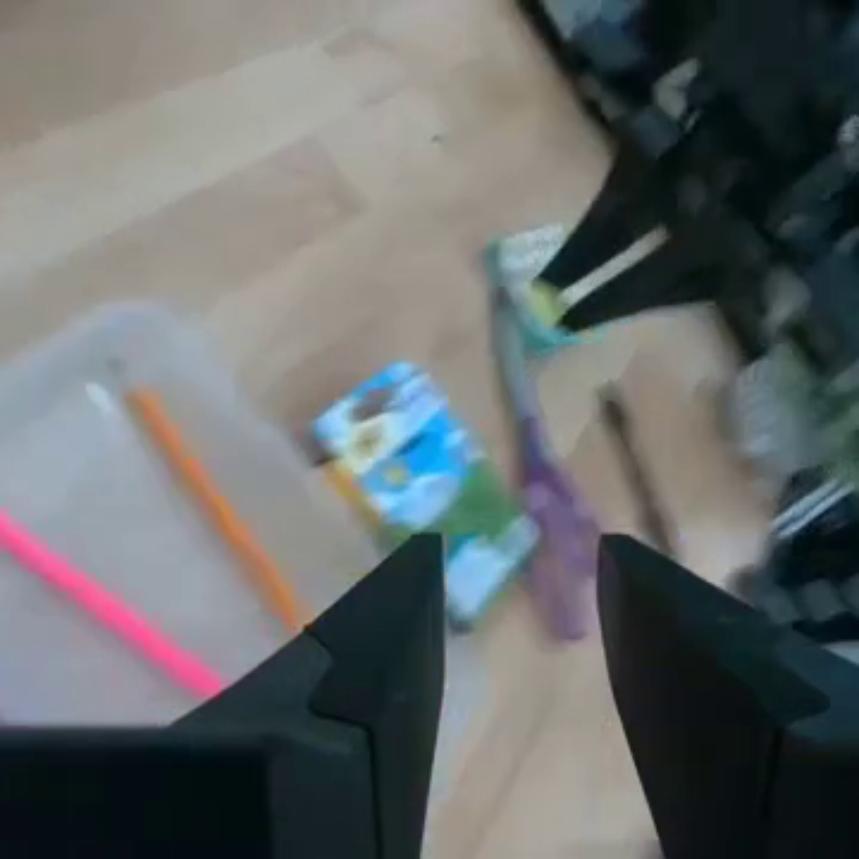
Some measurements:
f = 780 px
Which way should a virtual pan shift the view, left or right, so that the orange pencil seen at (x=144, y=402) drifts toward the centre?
left

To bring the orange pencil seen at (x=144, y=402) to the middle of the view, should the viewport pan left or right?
left

